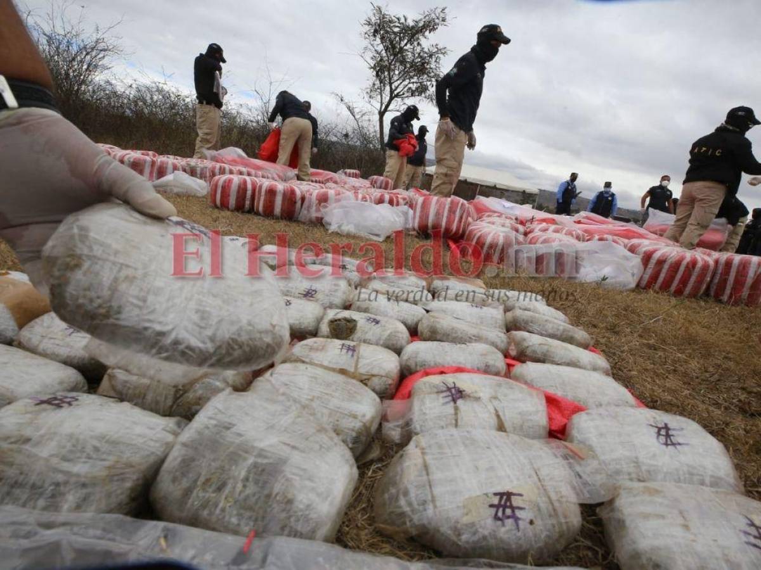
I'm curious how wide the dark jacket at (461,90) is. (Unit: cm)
41.1 cm
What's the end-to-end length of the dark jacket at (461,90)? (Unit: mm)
713 mm
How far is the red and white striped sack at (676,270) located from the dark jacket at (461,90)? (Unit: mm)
2336 mm
